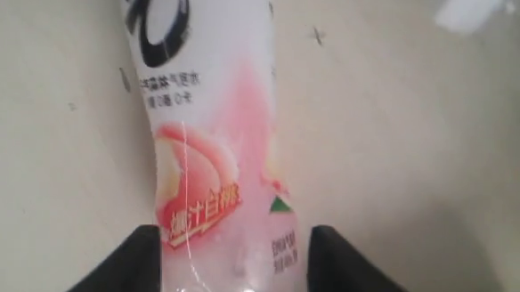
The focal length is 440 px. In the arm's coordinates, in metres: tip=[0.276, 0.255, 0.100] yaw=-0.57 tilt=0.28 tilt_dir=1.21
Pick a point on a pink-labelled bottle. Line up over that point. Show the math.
Pink-labelled bottle: at (207, 163)
Spot straight below the gripper: (238, 203)
Gap right in the image ≈ -0.012 m
Gap up in the image ≈ 0.016 m
Image right, in the arm's axes = (cos(yaw), sin(yaw)) = (cos(-0.57), sin(-0.57)) = (0.842, -0.540)
Image up, in the arm's axes = (-sin(yaw), cos(yaw)) = (0.540, 0.842)
Move = gap right × image right + gap up × image up = -0.012 × (0.842, -0.540) + 0.016 × (0.540, 0.842) = (-0.001, 0.020) m
Goal = tip + move = (0.276, 0.255) + (-0.001, 0.020) = (0.275, 0.275) m
Length of the move = √((-0.001)² + 0.020²) = 0.02002 m
Already lined up (within 0.02 m)? 0.02002 ≥ 0.02, so no
